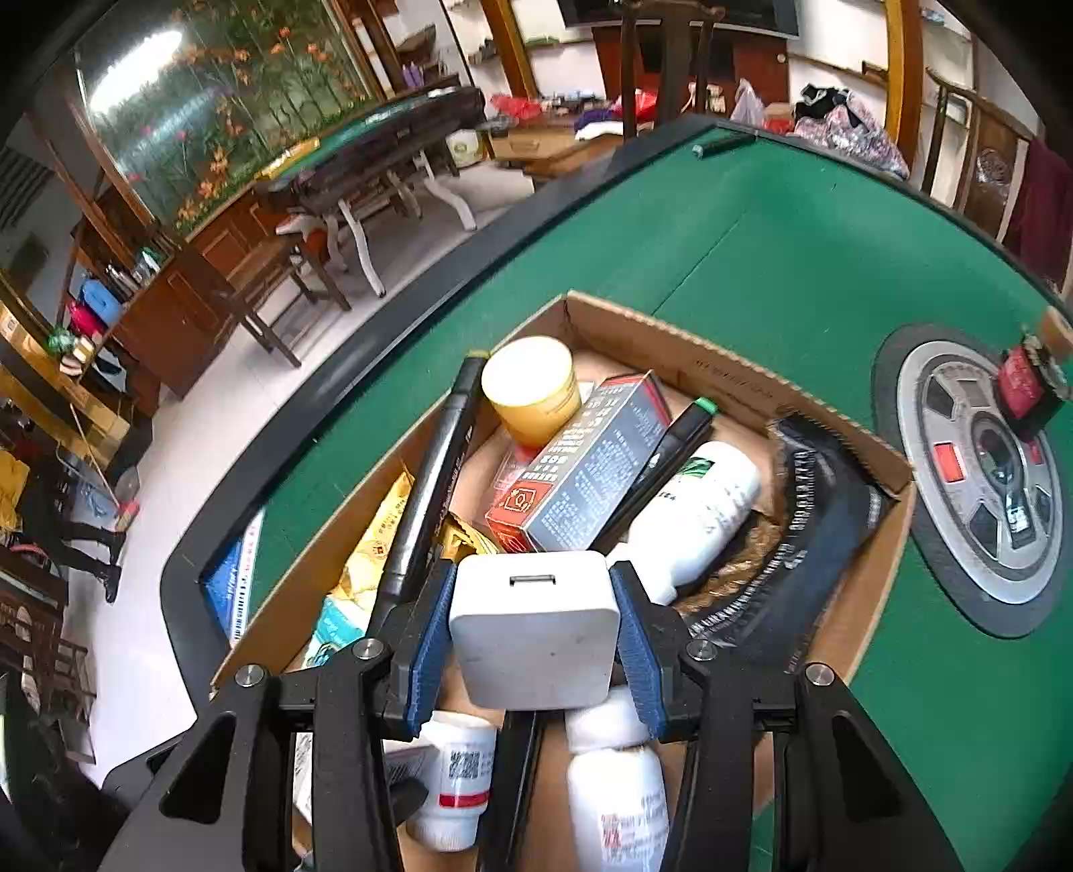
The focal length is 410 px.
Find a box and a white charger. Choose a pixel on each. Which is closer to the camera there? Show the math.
Box: pixel (560, 504), depth ≈ 14.1 cm
White charger: pixel (534, 622), depth ≈ 9.6 cm
Compare the depths: 9.6 < 14.1
Closer to the camera: white charger
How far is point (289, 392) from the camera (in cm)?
150.5
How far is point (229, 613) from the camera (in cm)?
20.7
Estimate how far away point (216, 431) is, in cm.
155.5
